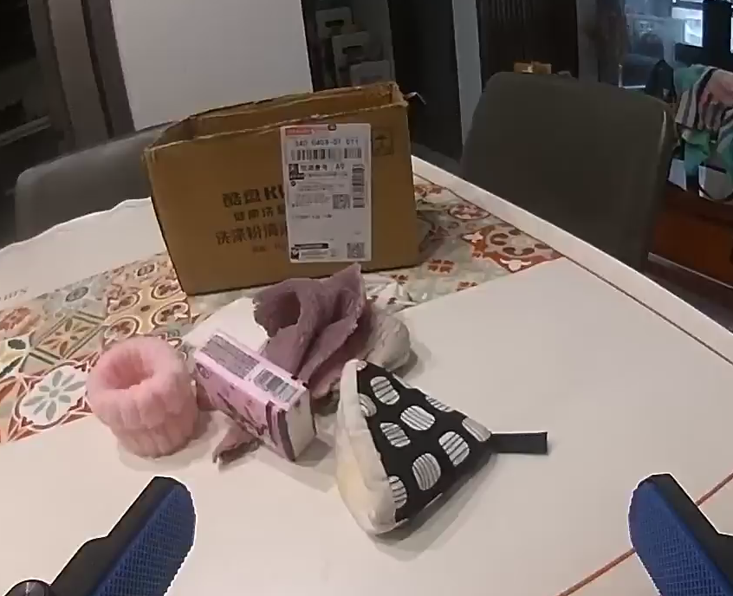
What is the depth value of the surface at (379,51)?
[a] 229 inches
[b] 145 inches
b
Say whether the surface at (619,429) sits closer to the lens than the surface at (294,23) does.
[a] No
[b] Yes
b
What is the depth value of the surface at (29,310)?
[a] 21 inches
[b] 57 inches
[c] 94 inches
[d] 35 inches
a
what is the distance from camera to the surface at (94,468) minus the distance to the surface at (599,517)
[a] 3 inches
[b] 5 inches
a
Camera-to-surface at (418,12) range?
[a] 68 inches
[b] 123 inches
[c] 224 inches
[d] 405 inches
b
